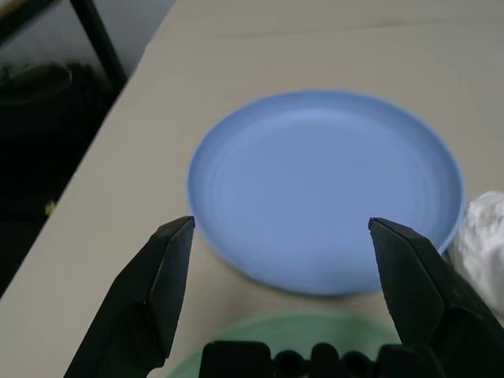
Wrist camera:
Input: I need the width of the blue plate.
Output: 7.3 inches
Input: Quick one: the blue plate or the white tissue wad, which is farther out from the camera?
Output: the blue plate
